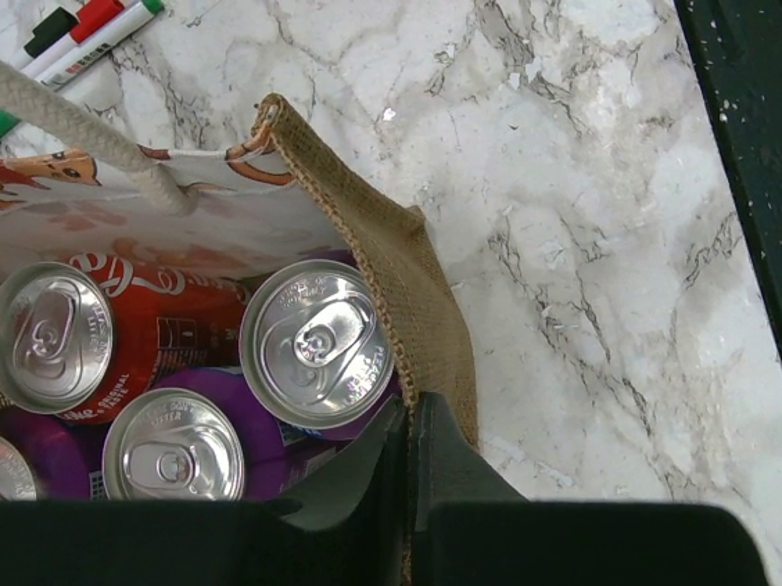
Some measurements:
distance camera the red cola beverage can at (x=96, y=326)
No need to be exact. Write numbers in words.
=> Nineteen centimetres
I need to center on the red cola beverage can at (x=96, y=326). Shift left or right?
=> Left
Looking at the gripper, is the purple Fanta can at (x=46, y=457) off to its left or its right?
=> Left
